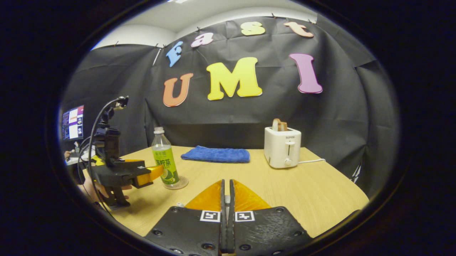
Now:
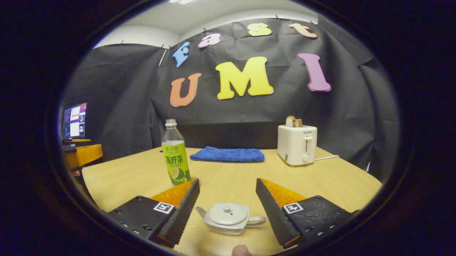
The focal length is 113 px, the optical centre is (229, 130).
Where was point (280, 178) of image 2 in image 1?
[260, 180]
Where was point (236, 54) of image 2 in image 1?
[226, 55]
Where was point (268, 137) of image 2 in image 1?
[256, 137]
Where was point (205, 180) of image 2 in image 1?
[192, 179]
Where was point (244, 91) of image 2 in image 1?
[233, 93]
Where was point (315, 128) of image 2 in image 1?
[299, 133]
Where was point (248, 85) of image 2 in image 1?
[237, 86]
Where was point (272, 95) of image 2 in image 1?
[261, 97]
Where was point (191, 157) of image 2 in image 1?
[181, 157]
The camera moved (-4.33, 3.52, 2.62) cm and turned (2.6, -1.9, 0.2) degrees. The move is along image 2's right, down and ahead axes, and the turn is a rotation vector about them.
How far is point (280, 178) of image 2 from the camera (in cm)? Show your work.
Match in image 1: (260, 180)
Lens distortion: too large to triangulate
Depth ≈ 29.5 cm
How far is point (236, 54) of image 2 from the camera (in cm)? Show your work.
Match in image 1: (226, 55)
Lens distortion: too large to triangulate
Depth ≈ 64.5 cm
